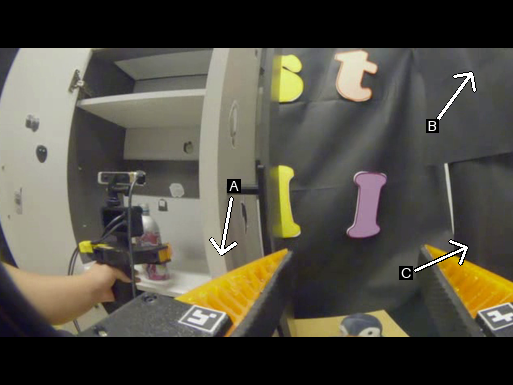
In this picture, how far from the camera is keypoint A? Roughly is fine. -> Approx. 8 inches.
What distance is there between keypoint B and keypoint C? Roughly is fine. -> Approx. 27 inches.
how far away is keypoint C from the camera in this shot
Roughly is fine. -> Approx. 26 inches.
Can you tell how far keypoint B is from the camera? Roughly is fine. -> Approx. 21 inches.
